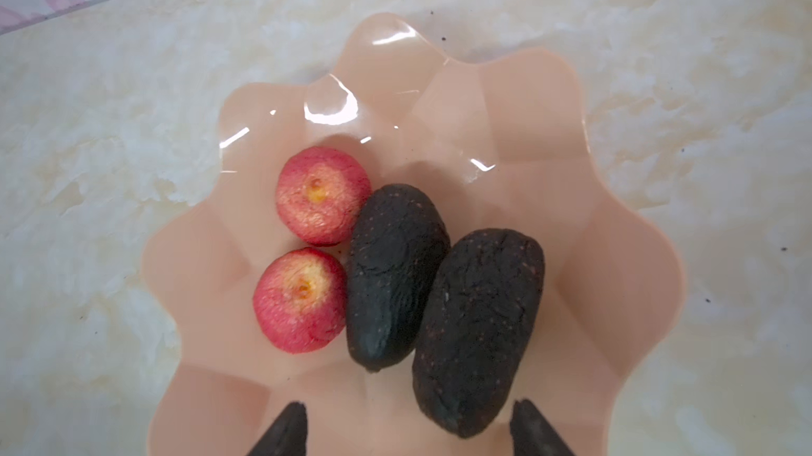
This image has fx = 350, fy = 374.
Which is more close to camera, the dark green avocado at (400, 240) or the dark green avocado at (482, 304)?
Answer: the dark green avocado at (482, 304)
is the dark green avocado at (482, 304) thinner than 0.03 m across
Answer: no
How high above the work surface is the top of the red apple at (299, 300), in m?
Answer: 0.059 m
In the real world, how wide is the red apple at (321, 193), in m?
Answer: 0.046 m
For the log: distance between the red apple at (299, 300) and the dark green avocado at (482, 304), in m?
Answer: 0.091 m
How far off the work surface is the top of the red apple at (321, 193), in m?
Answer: 0.065 m
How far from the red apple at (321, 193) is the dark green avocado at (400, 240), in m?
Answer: 0.049 m
